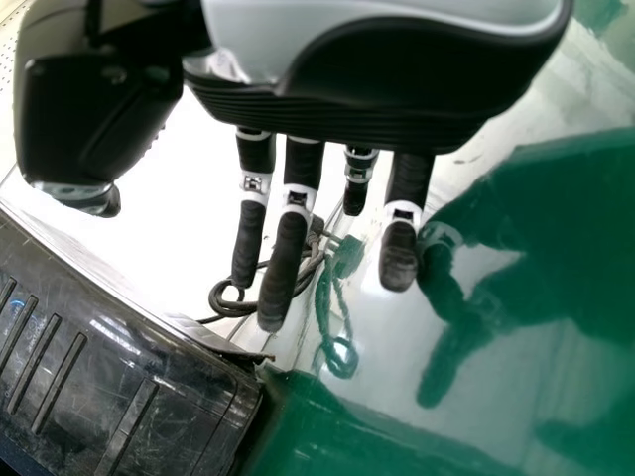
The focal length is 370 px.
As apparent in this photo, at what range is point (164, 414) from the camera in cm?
6.8

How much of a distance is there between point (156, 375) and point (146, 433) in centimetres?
1.3

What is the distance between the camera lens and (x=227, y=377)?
0.250 ft

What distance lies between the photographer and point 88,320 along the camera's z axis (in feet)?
0.23

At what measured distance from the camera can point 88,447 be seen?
0.06 m

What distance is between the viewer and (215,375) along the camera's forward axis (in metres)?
0.07

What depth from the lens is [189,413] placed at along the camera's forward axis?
0.07m

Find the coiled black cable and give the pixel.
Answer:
(230, 305)

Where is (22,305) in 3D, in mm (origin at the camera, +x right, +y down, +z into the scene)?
(-69, 15, 64)

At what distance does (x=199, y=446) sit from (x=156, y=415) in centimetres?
1.1

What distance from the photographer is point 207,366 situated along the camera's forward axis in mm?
75

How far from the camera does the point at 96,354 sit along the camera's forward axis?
2.65 inches

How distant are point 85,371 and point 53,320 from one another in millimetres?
13

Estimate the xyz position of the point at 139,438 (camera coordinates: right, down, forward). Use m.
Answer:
(-0.041, 0.041, 0.064)
